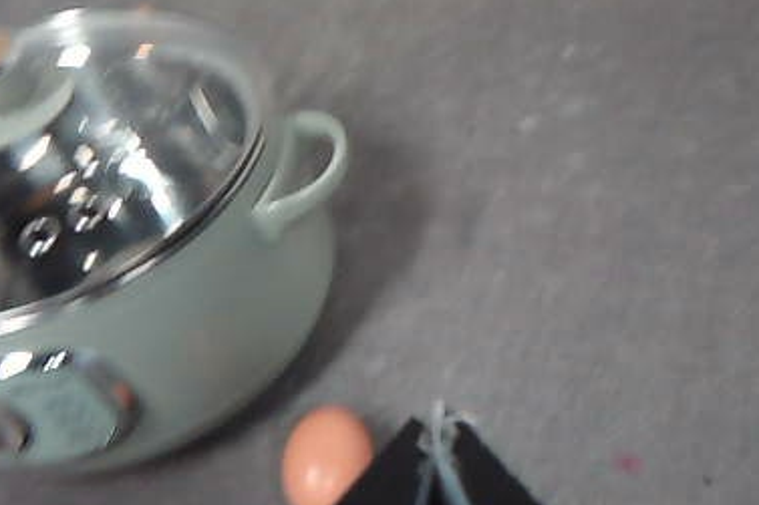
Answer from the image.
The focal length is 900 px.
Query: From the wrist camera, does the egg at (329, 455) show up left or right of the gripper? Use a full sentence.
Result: For alignment with the egg at (329, 455), the direction of travel is left.
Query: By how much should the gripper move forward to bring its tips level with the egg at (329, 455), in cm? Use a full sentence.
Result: The axial distance from the jaws to the egg at (329, 455) is 24.4 cm.
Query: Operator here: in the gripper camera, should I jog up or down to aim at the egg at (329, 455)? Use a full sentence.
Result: Per the wrist feed, pointing the jaws at the egg at (329, 455) needs a move down.
